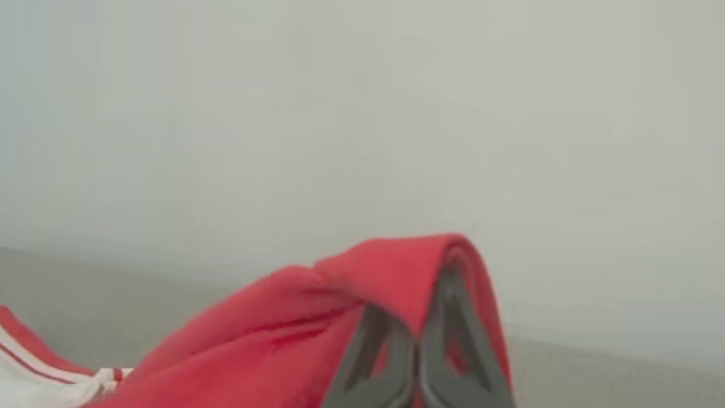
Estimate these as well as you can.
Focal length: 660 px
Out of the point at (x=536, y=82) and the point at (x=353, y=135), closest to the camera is the point at (x=536, y=82).
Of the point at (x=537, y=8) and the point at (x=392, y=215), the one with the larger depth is the point at (x=392, y=215).
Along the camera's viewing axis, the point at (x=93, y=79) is 66.6 cm out.
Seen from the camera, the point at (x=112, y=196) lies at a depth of 70.6 cm.
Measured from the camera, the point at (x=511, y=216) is 53.8 cm away.
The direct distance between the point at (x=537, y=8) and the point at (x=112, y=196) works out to 46.4 cm.
